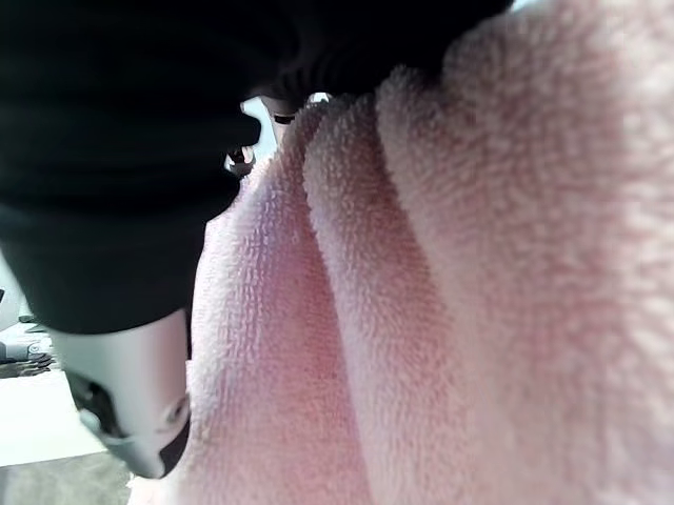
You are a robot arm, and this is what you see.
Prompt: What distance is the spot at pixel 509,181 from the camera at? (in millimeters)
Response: 65 mm.

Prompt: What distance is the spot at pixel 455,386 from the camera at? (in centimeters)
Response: 8 cm.

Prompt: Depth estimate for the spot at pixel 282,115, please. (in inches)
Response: 5 in.

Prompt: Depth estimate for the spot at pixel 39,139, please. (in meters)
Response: 0.05 m.

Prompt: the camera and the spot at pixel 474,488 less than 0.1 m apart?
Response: Yes.

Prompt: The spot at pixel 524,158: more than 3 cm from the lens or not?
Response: Yes.

